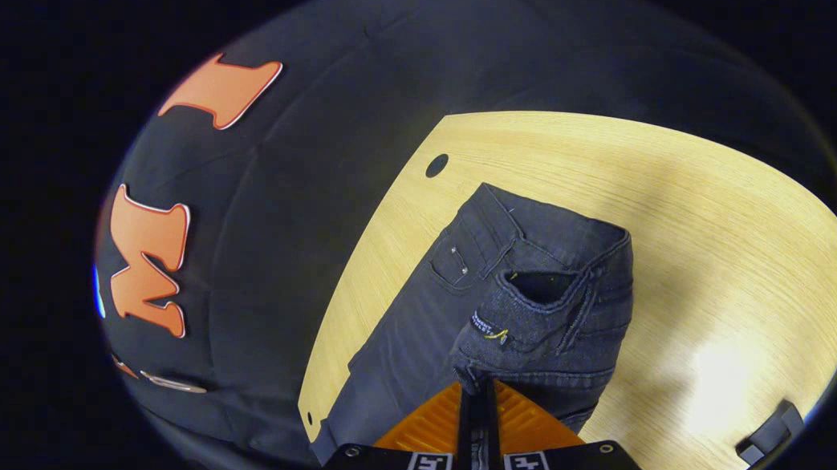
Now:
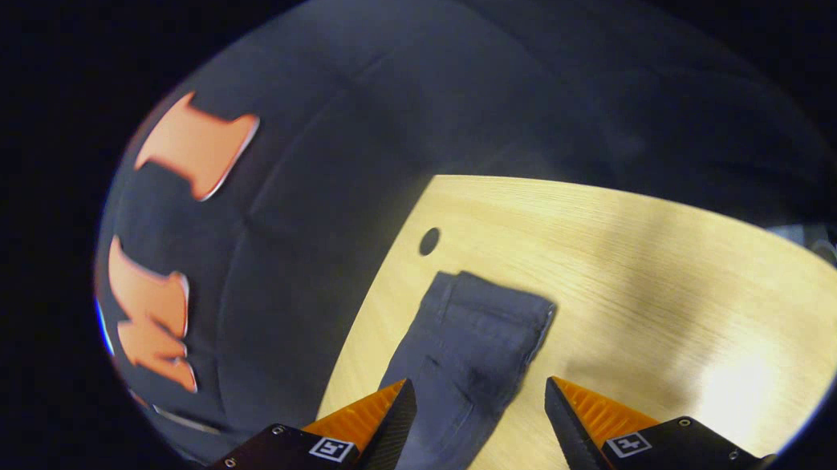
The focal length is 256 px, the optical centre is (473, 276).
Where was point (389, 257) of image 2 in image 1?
[396, 183]
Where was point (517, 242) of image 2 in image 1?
[526, 156]
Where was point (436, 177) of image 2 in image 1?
[446, 117]
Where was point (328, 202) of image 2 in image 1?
[341, 131]
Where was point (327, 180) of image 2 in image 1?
[342, 111]
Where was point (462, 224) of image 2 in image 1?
[472, 149]
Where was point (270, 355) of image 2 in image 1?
[265, 287]
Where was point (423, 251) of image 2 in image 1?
[430, 174]
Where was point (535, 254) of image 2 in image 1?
[543, 164]
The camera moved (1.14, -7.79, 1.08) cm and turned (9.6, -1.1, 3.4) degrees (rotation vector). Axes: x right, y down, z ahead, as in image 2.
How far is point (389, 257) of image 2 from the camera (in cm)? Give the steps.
Same point in image 1: (396, 183)
Lens distortion: too large to triangulate
Depth by eye ≈ 55.2 cm
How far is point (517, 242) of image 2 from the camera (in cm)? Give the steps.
Same point in image 1: (526, 156)
Lens distortion: too large to triangulate
Depth by eye ≈ 29.3 cm
